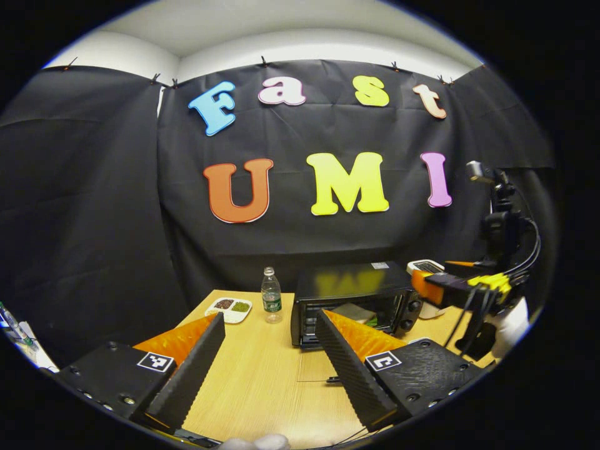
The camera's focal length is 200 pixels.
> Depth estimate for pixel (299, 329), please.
The camera is 42.1 cm from pixel (299, 329).
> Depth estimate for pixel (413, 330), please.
The camera is 43.6 cm from pixel (413, 330).
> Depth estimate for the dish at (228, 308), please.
The camera is 59.2 cm from the dish at (228, 308).
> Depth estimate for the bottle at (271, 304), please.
The camera is 55.5 cm from the bottle at (271, 304).
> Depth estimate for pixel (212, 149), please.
The camera is 77.2 cm from pixel (212, 149).
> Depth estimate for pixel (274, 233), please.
The camera is 79.1 cm from pixel (274, 233).
